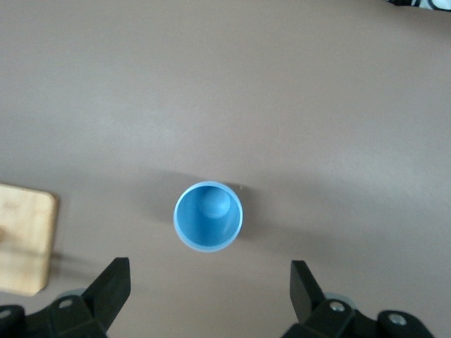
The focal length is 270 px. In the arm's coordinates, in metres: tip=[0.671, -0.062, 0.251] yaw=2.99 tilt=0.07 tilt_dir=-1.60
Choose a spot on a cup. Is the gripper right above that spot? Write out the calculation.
Cup: at (208, 209)
Where the gripper would land: (222, 210)
Offset right in the picture ≈ -0.021 m
Offset up in the picture ≈ 0.002 m
Picture right, in the arm's axes = (cos(yaw), sin(yaw)) = (cos(2.99), sin(2.99)) = (-0.989, 0.151)
Picture up, in the arm's axes = (-sin(yaw), cos(yaw)) = (-0.151, -0.989)
Move = offset right × picture right + offset up × picture up = -0.021 × (-0.989, 0.151) + 0.002 × (-0.151, -0.989) = (0.020, -0.005) m
Goal = tip + move = (0.671, -0.062) + (0.020, -0.005) = (0.691, -0.067) m
Length of the move = √(0.020² + (-0.005)²) = 0.021 m
Lined up (within 0.02 m)? 0.021 ≥ 0.02, so no
